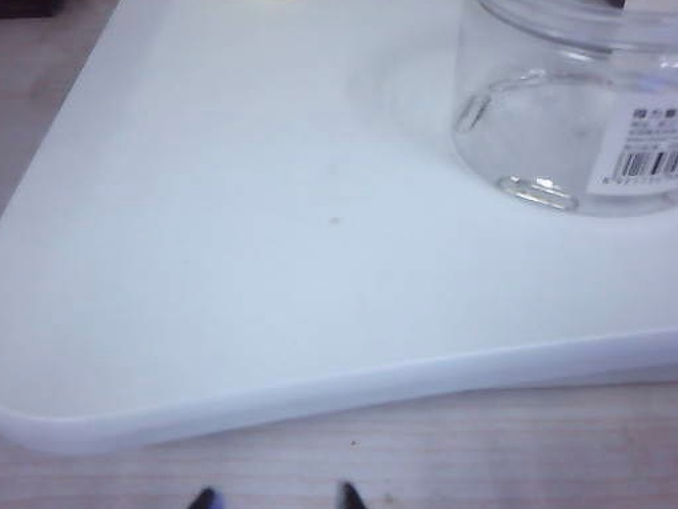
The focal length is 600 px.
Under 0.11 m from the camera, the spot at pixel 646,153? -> nope
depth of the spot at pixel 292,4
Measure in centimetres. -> 33.0 cm
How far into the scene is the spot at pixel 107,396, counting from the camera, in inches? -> 6.4 in
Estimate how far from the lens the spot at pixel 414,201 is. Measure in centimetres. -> 21.2 cm
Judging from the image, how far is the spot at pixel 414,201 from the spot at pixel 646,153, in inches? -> 2.9 in
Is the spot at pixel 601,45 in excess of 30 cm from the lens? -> nope
